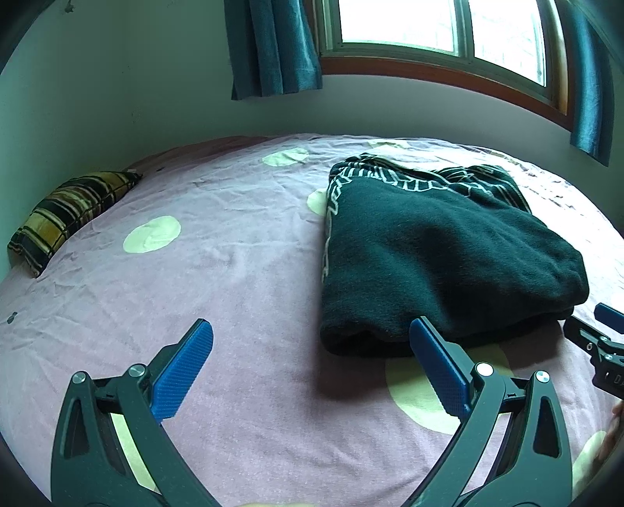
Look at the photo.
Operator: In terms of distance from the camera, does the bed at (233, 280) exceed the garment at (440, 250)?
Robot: Yes
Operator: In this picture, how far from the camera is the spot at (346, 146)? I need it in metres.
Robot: Around 0.542 m
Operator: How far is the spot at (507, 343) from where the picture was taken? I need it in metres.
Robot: Around 0.130 m
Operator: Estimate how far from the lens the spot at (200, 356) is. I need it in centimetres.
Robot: Around 9.3 cm
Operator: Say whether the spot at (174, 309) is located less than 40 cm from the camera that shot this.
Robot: Yes
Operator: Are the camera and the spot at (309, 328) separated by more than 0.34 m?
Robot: No
